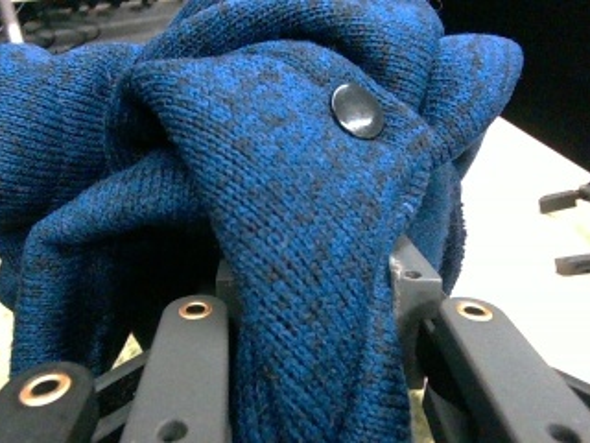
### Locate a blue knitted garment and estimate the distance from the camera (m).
<281, 194>, 0.07 metres

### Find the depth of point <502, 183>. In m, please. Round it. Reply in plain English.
Point <502, 183> appears at a camera distance of 0.53 metres.

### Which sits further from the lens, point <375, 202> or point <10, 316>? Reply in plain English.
Of point <10, 316> and point <375, 202>, the more distant from the viewpoint is point <10, 316>.

